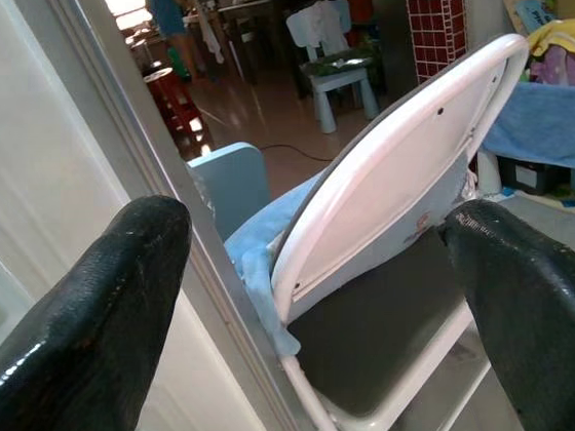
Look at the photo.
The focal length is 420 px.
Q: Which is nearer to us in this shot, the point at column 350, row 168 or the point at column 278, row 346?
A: The point at column 350, row 168
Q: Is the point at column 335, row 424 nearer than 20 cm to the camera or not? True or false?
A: False
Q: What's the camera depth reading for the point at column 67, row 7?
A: 22.2 cm
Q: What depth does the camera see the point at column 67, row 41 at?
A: 22.4 cm
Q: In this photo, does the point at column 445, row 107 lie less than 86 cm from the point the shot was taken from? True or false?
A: True
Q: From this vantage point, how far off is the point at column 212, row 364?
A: 36.3 cm
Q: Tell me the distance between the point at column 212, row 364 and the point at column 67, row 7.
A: 28.4 cm
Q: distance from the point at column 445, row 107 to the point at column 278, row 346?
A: 27.7 cm
